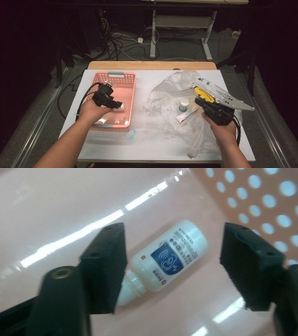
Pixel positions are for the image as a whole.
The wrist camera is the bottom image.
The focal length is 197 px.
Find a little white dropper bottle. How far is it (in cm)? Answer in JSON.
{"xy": [164, 262], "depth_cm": 14.3}
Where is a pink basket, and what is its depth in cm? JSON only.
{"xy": [262, 192], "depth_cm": 12.1}
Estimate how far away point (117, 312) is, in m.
0.152
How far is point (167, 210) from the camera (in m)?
0.167
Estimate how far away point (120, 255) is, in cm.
9.3
